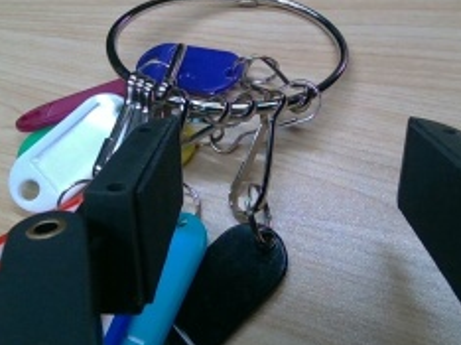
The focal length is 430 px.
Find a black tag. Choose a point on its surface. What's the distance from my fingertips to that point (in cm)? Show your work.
Where the fingertips would meet: at (291, 158), depth ≈ 11.2 cm
Black tag: at (241, 271), depth ≈ 11.3 cm
Forward = object depth - fingertip depth = 11.3 - 11.2 = 0.1 cm
Right of the fingertips ≈ -1.3 cm
Down from the fingertips ≈ 3.0 cm
Straight-line distance = sqrt(forward^2 + right^2 + down^2) = sqrt(0.1^2 + (-1.3)^2 + 3.0^2) = 3.3 cm
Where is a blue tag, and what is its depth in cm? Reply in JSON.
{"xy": [209, 71], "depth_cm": 15.9}
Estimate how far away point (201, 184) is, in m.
0.14
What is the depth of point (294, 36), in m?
0.18
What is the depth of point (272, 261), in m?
0.11
